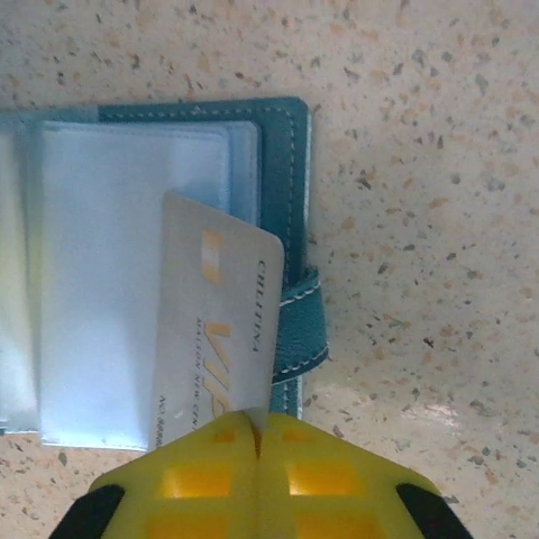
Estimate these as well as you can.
the silver-grey card @ column 218, row 326 sideways correction = left by 0.01 metres
vertical error from the tool axis to the silver-grey card @ column 218, row 326, wrist view = up by 0.02 metres
